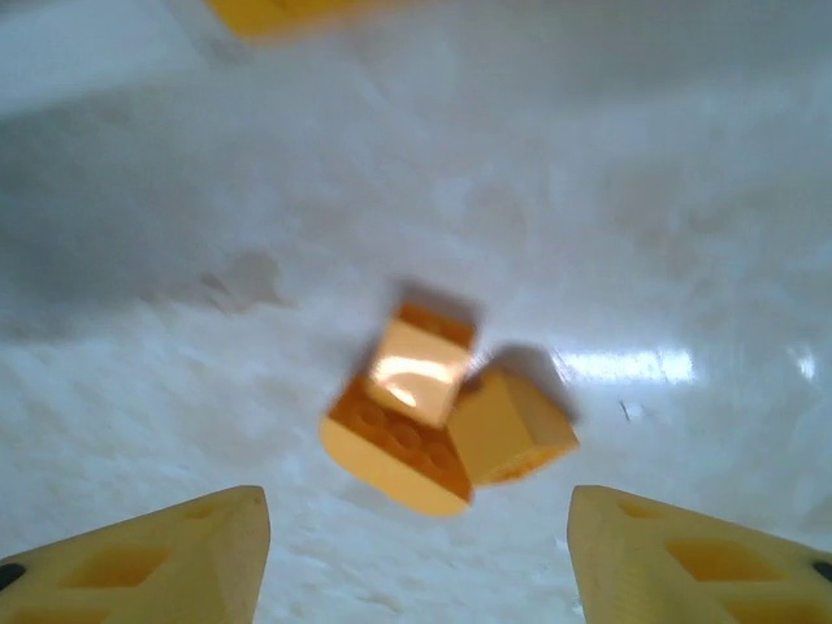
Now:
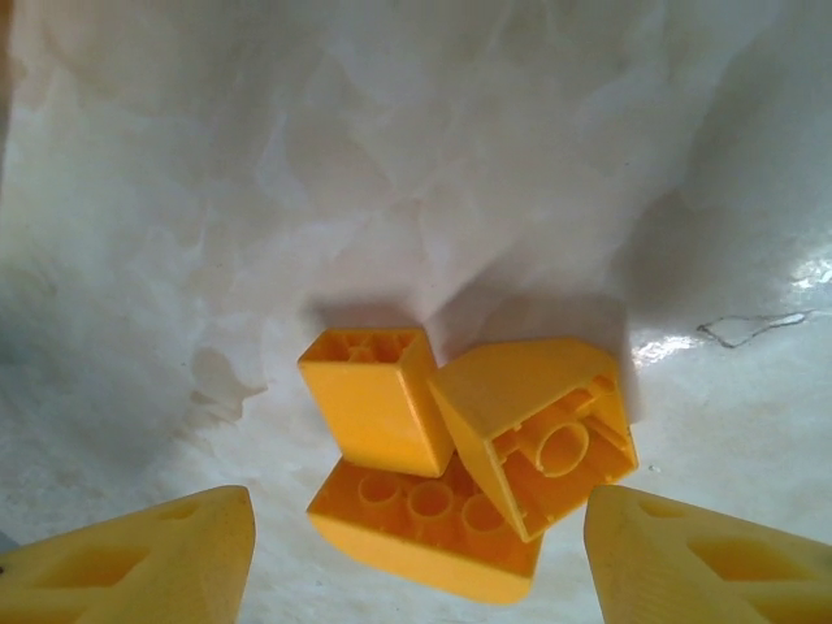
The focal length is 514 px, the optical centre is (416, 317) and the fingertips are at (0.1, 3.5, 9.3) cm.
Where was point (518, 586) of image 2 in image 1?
[456, 503]
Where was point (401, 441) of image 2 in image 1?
[420, 395]
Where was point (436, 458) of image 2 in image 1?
[439, 416]
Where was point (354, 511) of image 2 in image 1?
[352, 423]
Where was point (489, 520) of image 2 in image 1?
[443, 462]
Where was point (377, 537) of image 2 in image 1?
[361, 441]
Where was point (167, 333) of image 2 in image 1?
[234, 223]
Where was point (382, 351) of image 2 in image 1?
[445, 334]
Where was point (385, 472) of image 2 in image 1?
[384, 409]
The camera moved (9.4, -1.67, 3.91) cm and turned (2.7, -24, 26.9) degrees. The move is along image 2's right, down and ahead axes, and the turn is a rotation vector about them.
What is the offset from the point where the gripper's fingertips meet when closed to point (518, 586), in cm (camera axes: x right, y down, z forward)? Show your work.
Same point in image 1: (456, 503)
Lens distortion: small
Corrected for the turn = (456, 503) rotated by (-2.7, 24, -26.9) degrees = (798, 463)
Parallax in x = 798 - 518 = 280 px
Pixels from centre = 798 - 416 = 382 px
Depth = (focal length * move right - pixels from centre * move ahead) / parallax = (514 * 9.4 - 382 * 3.91) / 280 = (4831.6 - 1493.62) / 280 = 3337.98 / 280 = 11.9 cm
Right of the camera = (x - centre x) * depth / focal length = (518 - 416) * 11.9 / 514 = 2.4 cm
Down from the camera = (y - centre y) * depth / focal length = (586 - 317) * 11.9 / 514 = 6.2 cm
Offset = (right, down, depth) - fingertips = (2.4, 6.2, 11.9) - (0.1, 3.5, 9.3) = (2.3, 2.7, 2.6) cm
If I closed now, would that point be between the fingertips? no
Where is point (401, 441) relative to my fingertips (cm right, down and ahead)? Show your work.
Same point in image 1: (420, 395)
Lens distortion: small
Corrected for the turn = (420, 395) rotated by (-2.7, 24, -26.9) degrees = (690, 364)
Parallax in x = 690 - 401 = 289 px
Pixels from centre = 690 - 416 = 274 px
Depth = (focal length * move right - pixels from centre * move ahead) / parallax = (514 * 9.4 - 274 * 3.91) / 289 = (4831.6 - 1071.34) / 289 = 3760.26 / 289 = 13.0 cm
Right of the camera = (x - centre x) * depth / focal length = (401 - 416) * 13.0 / 514 = -0.4 cm
Down from the camera = (y - centre y) * depth / focal length = (441 - 317) * 13.0 / 514 = 3.1 cm
Offset = (right, down, depth) - fingertips = (-0.4, 3.1, 13.0) - (0.1, 3.5, 9.3) = (-0.5, -0.4, 3.7) cm
If I closed now, would that point be between the fingertips? no
